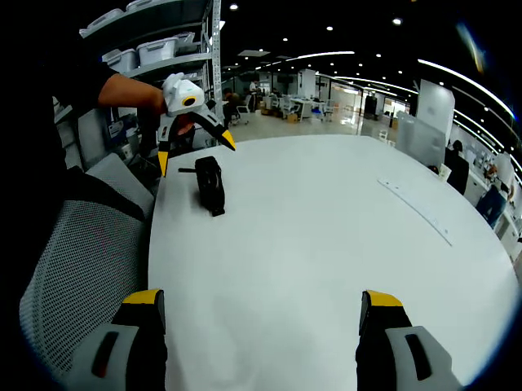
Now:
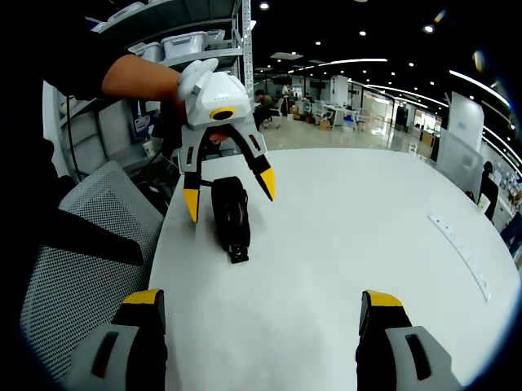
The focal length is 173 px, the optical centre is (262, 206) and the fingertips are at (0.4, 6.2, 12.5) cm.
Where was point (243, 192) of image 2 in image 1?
[218, 167]
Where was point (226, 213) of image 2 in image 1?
[207, 178]
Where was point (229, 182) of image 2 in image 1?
[207, 160]
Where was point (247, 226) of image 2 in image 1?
[222, 189]
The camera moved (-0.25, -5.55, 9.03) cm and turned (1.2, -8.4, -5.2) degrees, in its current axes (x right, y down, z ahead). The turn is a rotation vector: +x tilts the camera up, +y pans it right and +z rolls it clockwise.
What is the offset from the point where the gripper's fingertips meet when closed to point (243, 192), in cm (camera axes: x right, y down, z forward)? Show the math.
Match in image 1: (218, 167)
Lens distortion: too large to triangulate
Estimated depth ≈ 24.0 cm
Right of the camera = (x - centre x) · depth / focal length = (243 - 262) · 24.0 / 173 = -2.6 cm
Down from the camera = (y - centre y) · depth / focal length = (192 - 206) · 24.0 / 173 = -1.9 cm
Offset = (right, down, depth) - fingertips = (-2.6, -1.9, 24.0) - (0.4, 6.2, 12.5) = (-3.0, -8.1, 11.5) cm
Between the fingers? no
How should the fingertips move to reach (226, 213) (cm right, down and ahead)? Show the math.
Match in image 1: (207, 178)
Lens distortion: too large to triangulate
Estimated depth ≈ 23.0 cm
Right of the camera = (x - centre x) · depth / focal length = (226 - 262) · 23.0 / 173 = -4.8 cm
Down from the camera = (y - centre y) · depth / focal length = (213 - 206) · 23.0 / 173 = 0.9 cm
Offset = (right, down, depth) - fingertips = (-4.8, 0.9, 23.0) - (0.4, 6.2, 12.5) = (-5.2, -5.3, 10.5) cm
Between the fingers? no
